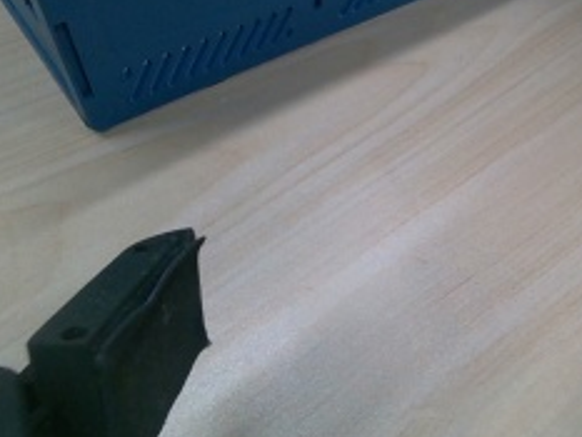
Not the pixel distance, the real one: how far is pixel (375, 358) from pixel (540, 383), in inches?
Around 2 inches.
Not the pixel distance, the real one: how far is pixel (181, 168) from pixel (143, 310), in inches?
Around 4 inches.
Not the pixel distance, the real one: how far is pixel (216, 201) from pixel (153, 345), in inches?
Around 4 inches.
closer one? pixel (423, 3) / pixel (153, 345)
Pixel (153, 345) is closest.
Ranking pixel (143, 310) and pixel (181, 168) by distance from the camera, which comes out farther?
Pixel (181, 168) is the more distant one.
